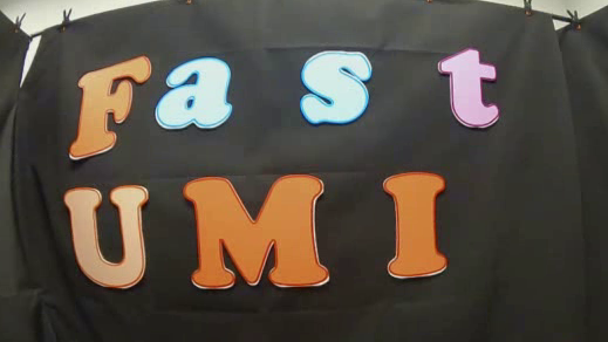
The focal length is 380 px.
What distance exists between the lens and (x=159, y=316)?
94.8 cm

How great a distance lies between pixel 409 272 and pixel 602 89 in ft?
3.053

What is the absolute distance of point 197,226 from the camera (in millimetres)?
987

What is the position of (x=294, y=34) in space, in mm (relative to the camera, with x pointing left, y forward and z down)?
(63, 1105, -473)

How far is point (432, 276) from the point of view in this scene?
3.128 feet

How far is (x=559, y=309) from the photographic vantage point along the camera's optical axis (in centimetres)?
89.3

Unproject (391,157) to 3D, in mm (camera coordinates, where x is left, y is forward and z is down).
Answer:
(-241, 1022, -43)

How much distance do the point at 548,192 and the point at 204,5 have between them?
1347 millimetres

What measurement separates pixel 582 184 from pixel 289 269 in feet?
3.173

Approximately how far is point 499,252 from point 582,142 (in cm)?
52.9

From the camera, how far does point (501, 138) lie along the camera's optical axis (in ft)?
3.399

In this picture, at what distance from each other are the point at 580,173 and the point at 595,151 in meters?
0.109

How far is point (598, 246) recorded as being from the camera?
2.850ft

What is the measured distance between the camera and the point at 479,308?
926mm

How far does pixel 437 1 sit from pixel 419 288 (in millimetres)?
1085

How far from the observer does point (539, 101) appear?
1059 millimetres

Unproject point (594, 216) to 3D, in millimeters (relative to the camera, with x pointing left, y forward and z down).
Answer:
(-880, 902, 155)

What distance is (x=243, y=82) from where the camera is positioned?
1070 mm
